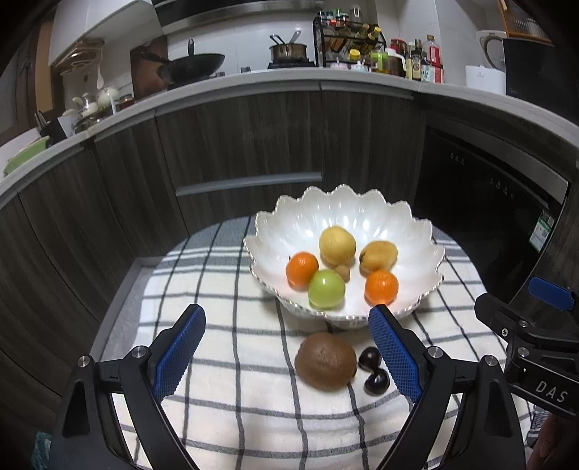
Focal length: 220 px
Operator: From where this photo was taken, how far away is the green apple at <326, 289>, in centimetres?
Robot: 25.5 cm
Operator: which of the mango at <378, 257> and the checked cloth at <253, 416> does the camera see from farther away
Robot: the mango
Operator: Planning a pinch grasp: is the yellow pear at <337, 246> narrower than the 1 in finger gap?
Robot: no
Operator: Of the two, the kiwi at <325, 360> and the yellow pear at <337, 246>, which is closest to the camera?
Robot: the kiwi
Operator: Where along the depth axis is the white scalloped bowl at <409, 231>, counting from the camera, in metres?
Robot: 0.332 m
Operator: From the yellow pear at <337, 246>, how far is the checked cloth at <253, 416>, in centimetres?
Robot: 24.1 cm
